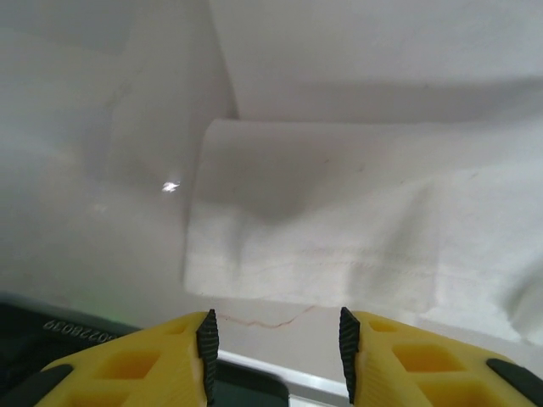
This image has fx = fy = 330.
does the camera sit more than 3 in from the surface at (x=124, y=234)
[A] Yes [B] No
A
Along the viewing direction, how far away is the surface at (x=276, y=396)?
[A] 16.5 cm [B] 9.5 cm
A
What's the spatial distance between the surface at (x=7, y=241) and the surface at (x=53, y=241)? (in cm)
2.1 cm
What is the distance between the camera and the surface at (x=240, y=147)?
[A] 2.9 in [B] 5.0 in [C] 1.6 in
B
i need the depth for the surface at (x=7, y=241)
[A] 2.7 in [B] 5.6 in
B
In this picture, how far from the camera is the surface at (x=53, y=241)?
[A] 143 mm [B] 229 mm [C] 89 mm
A
